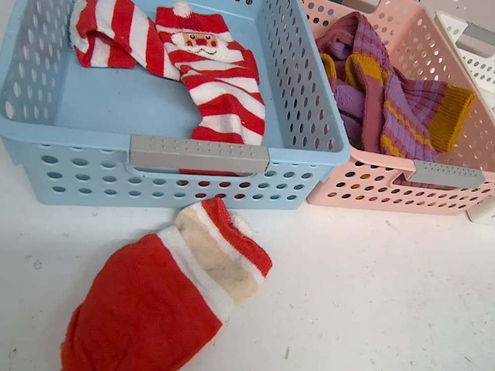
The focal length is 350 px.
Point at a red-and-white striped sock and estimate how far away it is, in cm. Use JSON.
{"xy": [115, 37], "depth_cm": 29.3}
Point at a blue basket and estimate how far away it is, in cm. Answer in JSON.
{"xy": [66, 114], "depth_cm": 27.3}
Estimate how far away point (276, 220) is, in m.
0.299
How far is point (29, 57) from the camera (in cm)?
21.2
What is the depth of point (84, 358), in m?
0.181
